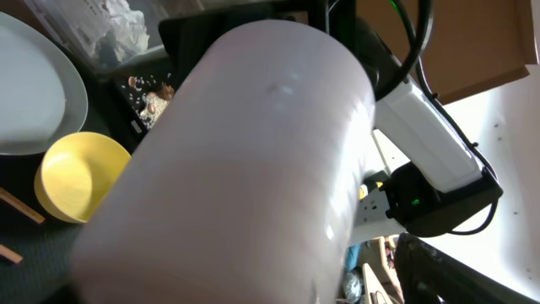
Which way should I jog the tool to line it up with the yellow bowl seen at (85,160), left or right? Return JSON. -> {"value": "left"}
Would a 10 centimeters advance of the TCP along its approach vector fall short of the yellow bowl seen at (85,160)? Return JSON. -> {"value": true}
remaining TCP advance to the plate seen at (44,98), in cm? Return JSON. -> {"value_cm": 28.6}
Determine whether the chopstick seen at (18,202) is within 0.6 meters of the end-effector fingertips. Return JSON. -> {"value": true}
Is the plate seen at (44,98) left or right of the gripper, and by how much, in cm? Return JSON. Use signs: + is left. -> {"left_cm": 30.3}
